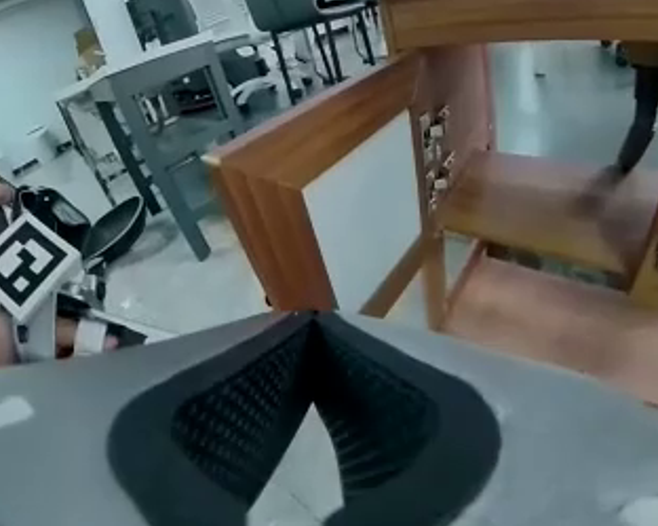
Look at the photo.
Q: Need to know the nearer one: point (138, 146) or point (500, 233).
A: Point (500, 233)
Q: When you look at this picture and think about how far things are from the camera, which would you say is nearer, the shelves near (549, 210) or point (256, 77)?
A: The shelves near (549, 210)
Q: Is point (62, 349) nearer the camera than point (180, 26), or is it the reverse?
A: Point (62, 349)
Q: Is point (176, 258) more remote from the camera than point (79, 11)? Return a boolean.
A: False
